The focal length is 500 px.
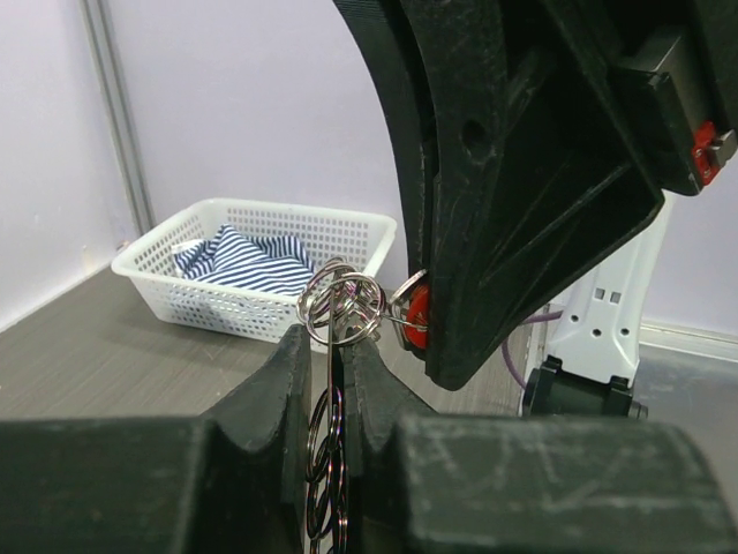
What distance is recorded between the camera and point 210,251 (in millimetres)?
773

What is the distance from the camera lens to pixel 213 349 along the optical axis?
0.653 metres

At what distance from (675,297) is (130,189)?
2.938 ft

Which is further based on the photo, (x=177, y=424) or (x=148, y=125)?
(x=148, y=125)

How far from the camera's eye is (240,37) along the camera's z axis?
71.9 cm

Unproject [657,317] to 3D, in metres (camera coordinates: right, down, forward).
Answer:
(0.392, 0.056, 0.705)

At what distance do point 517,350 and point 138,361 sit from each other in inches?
19.38

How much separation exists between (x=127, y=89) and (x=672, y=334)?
36.17 inches

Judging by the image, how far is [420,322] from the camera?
0.475ft

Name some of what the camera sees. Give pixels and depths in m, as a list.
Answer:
- blue-and-white striped cloth [248, 260]: 0.751 m
- red-headed key [415, 309]: 0.142 m

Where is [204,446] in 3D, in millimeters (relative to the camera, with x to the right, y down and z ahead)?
(-11, 11, 32)

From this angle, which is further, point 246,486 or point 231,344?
point 231,344

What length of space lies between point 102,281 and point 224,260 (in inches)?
9.14

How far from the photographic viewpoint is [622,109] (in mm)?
112

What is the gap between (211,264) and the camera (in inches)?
29.29

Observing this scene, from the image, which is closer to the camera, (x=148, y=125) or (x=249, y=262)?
(x=249, y=262)

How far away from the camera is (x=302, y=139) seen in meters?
0.762

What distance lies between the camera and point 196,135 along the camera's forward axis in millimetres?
822
